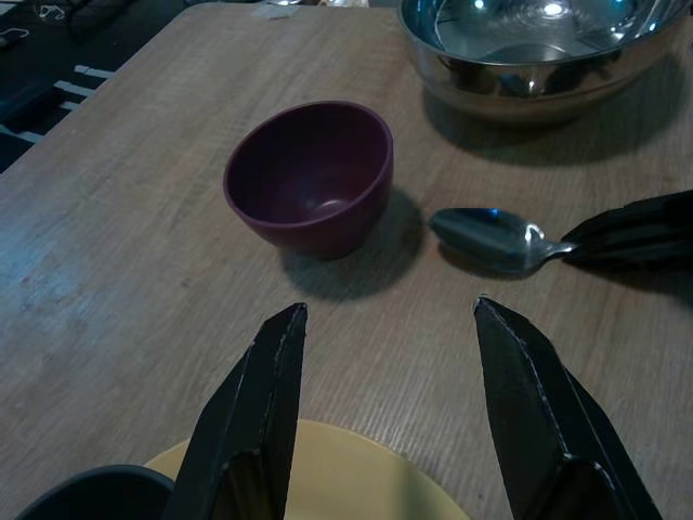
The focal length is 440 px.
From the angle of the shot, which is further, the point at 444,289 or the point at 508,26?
the point at 508,26

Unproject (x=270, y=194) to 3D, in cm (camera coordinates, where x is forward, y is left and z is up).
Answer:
(29.4, 5.4, 4.3)

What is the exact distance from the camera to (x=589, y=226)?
25.8 centimetres

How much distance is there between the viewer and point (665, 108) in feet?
1.01

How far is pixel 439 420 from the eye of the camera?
0.737ft

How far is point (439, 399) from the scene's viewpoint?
23.0 cm

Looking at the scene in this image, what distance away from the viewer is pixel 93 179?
1.328 feet

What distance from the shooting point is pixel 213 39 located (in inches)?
19.70

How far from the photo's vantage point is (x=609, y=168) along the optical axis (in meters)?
0.29

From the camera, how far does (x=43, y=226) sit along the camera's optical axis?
0.38 metres

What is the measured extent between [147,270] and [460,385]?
0.773 feet

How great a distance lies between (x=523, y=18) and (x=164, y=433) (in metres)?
0.40

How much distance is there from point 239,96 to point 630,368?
1.285 ft

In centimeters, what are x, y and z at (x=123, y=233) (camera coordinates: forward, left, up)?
(35.4, 18.2, 2.0)

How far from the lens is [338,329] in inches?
10.38

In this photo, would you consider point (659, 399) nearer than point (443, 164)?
Yes

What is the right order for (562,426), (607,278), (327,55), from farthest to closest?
(327,55)
(607,278)
(562,426)

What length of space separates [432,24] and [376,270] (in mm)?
219

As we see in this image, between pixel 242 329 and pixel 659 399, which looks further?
pixel 242 329

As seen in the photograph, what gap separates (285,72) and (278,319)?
15.84 inches

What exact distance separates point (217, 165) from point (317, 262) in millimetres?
153

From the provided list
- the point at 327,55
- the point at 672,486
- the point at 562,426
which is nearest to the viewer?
the point at 562,426

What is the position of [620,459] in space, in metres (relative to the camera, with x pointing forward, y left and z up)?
(0.067, -0.041, -0.031)
